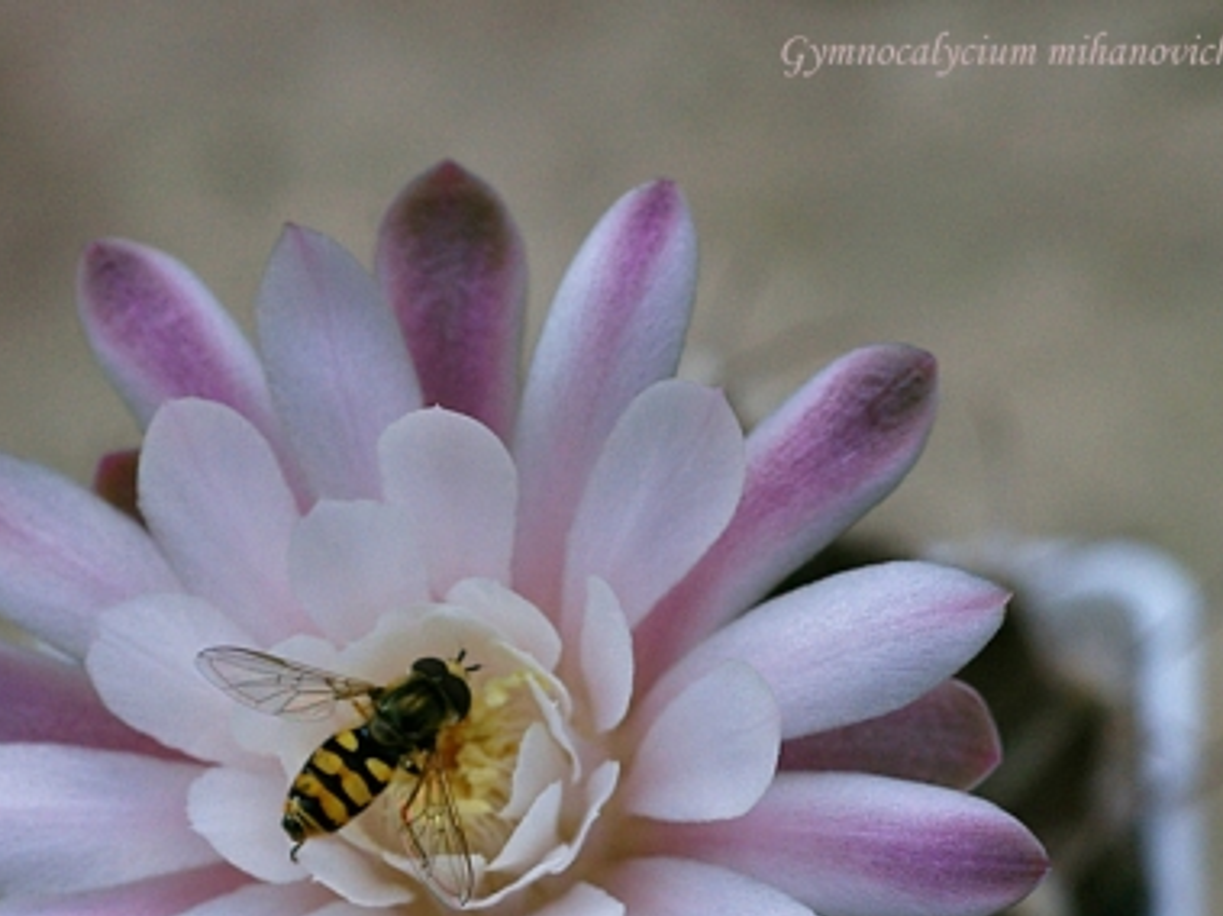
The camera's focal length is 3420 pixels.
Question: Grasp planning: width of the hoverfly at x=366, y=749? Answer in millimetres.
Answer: 13

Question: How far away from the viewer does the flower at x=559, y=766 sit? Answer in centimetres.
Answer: 13.3

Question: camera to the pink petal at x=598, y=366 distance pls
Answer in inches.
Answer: 5.2

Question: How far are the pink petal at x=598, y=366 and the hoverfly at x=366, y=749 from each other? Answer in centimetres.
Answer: 1.7

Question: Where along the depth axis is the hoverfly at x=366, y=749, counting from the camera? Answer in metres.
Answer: 0.131

